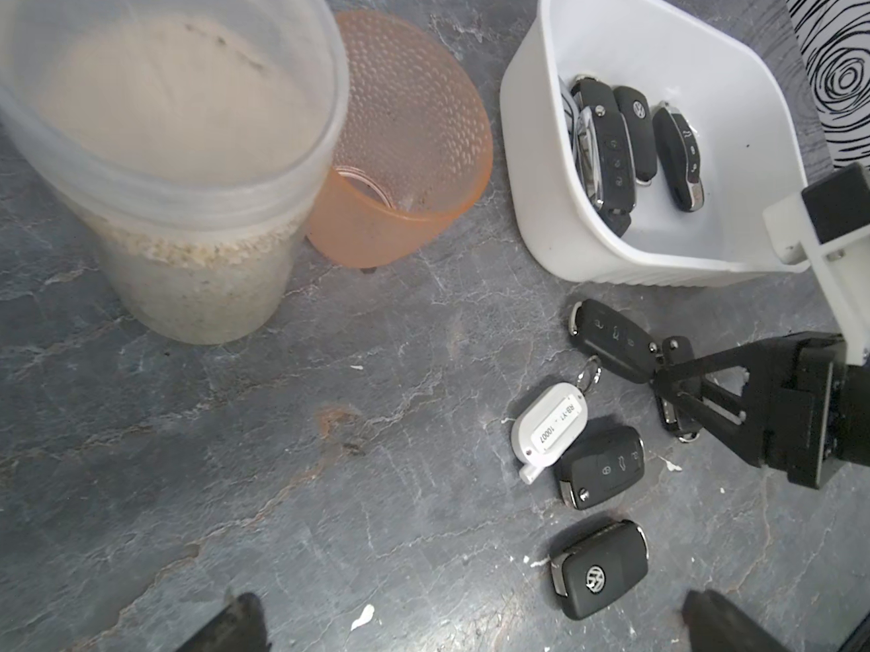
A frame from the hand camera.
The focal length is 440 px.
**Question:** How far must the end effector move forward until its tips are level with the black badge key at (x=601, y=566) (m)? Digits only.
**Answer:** 0.107

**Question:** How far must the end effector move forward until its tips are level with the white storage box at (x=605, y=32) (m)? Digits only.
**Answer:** 0.290

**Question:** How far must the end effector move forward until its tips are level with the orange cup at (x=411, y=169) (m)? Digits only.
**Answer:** 0.167

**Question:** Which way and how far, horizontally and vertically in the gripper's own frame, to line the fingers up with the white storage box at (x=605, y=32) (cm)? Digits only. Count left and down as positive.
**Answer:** -8.7, -13.7

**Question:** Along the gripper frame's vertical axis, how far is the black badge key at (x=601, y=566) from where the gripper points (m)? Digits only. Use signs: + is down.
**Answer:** 0.116

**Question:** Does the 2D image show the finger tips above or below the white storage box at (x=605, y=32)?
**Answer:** below

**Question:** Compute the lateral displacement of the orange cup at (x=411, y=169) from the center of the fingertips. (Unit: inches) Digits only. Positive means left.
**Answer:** 1.2

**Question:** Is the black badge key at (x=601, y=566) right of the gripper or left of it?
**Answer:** right

